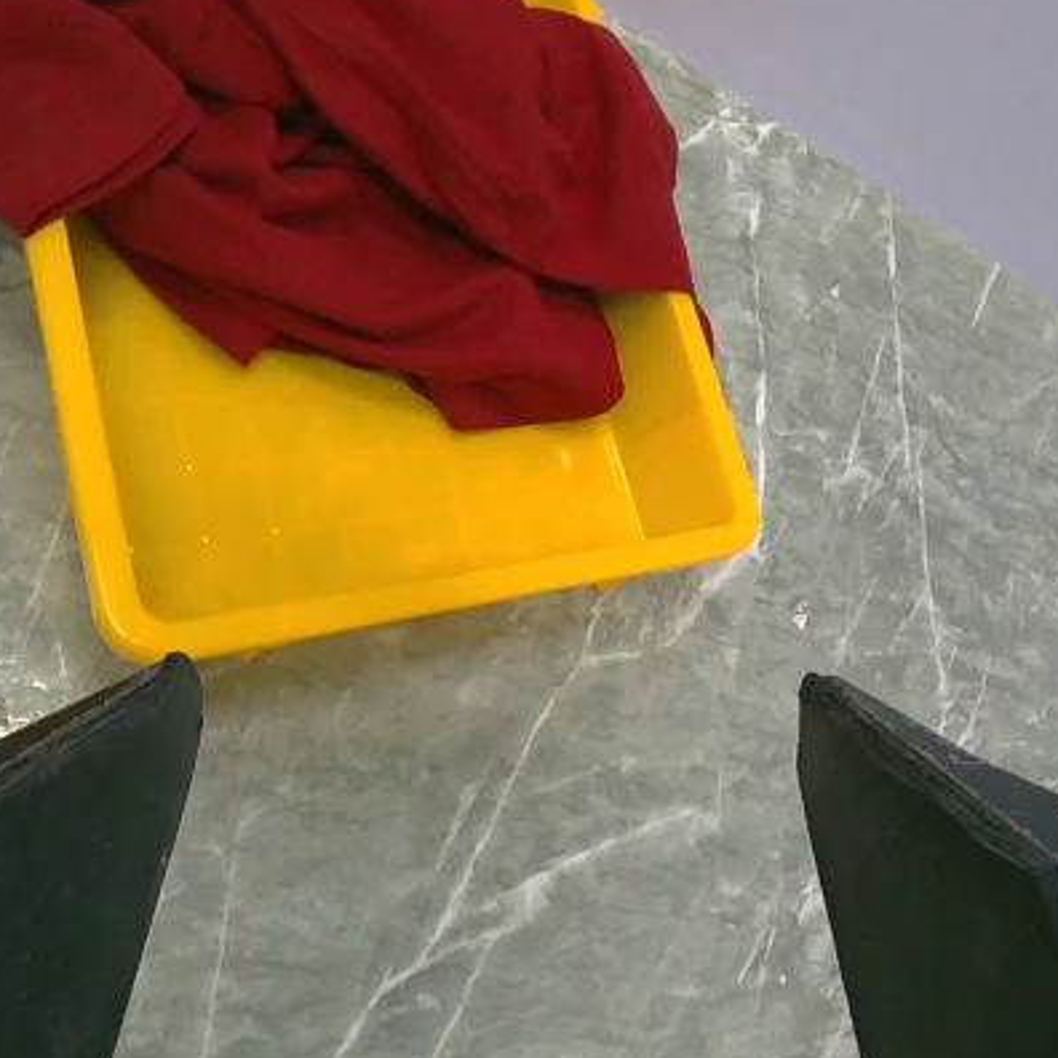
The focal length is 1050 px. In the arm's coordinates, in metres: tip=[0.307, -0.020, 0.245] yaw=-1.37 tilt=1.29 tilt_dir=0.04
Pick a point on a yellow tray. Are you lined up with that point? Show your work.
Yellow tray: at (354, 495)
Going straight down, the gripper lands at: (184, 843)
Error right in the image ~ 0.046 m
Error up in the image ~ 0.132 m
Image right, in the arm's axes = (cos(yaw), sin(yaw)) = (cos(-1.37), sin(-1.37)) = (0.199, -0.980)
Image up, in the arm's axes = (-sin(yaw), cos(yaw)) = (0.980, 0.199)
Move = error right * image right + error up * image up = 0.046 * (0.199, -0.980) + 0.132 * (0.980, 0.199) = (0.139, -0.019) m
Target = tip + move = (0.307, -0.020) + (0.139, -0.019) = (0.446, -0.039) m
Length of the move = sqrt(0.139**2 + (-0.019)**2) = 0.140 m
Lined up (within 0.02 m)? 0.140 >= 0.02, so no
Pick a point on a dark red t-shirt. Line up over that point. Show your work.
Dark red t-shirt: at (354, 161)
Going straight down, the gripper lands at: (184, 843)
Error right in the image ~ 0.022 m
Error up in the image ~ 0.251 m
Image right, in the arm's axes = (cos(yaw), sin(yaw)) = (cos(-1.37), sin(-1.37)) = (0.199, -0.980)
Image up, in the arm's axes = (-sin(yaw), cos(yaw)) = (0.980, 0.199)
Move = error right * image right + error up * image up = 0.022 * (0.199, -0.980) + 0.251 * (0.980, 0.199) = (0.250, 0.028) m
Target = tip + move = (0.307, -0.020) + (0.250, 0.028) = (0.557, 0.008) m
Length of the move = sqrt(0.250**2 + 0.028**2) = 0.252 m
Lined up to begin with (within 0.02 m)? 0.252 >= 0.02, so no
